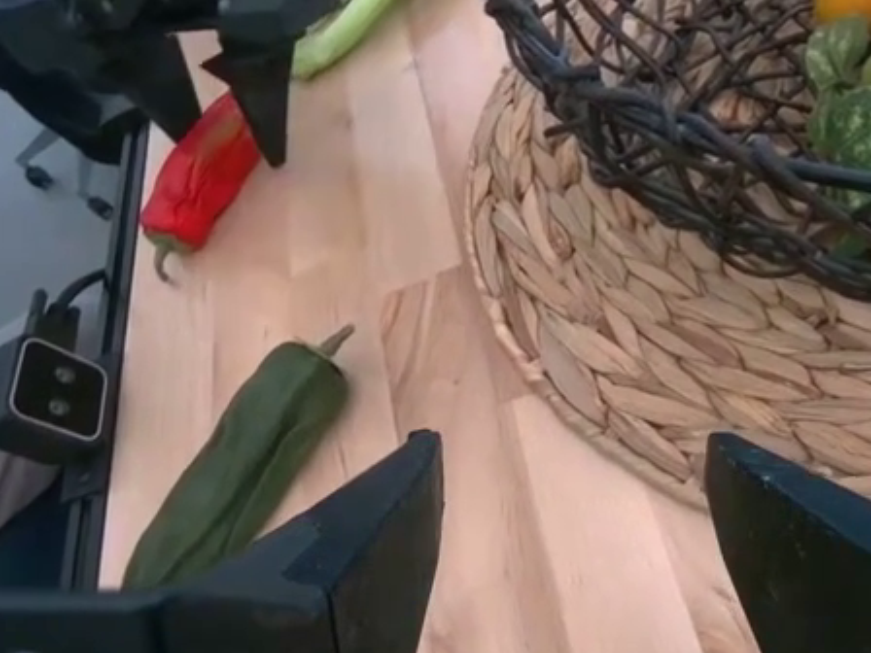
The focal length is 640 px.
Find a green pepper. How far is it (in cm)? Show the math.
Pixel: (240, 471)
Edge pixels: (209, 438), (286, 490)
Span in the image = √((286 - 209)² + (490 - 438)²) = 93 px
Actual span ≈ 3.8 cm
Distance from the camera = focal length × actual span / span in the image = 640 × 3.8 / 93 = 26.2 cm
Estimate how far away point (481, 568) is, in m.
0.233
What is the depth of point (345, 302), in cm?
31.2
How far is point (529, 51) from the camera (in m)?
0.174
